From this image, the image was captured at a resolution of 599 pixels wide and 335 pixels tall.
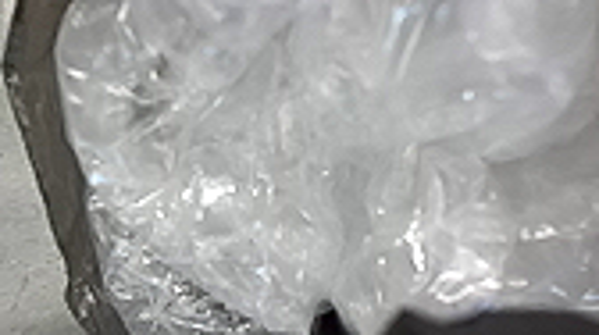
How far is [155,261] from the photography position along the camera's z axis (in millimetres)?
160

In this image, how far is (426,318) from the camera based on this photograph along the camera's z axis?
0.249ft

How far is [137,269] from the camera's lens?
16.3cm

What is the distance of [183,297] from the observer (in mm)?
172

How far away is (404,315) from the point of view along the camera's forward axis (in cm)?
7.8

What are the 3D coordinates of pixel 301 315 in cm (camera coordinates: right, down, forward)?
(0.1, 6.3, 13.8)

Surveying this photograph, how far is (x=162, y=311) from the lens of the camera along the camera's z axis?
0.566 ft

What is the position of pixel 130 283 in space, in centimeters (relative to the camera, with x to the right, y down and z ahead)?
(-8.8, 6.0, 16.8)

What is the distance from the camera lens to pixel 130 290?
0.558ft

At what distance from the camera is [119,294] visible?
0.174m

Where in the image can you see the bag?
(215, 187)
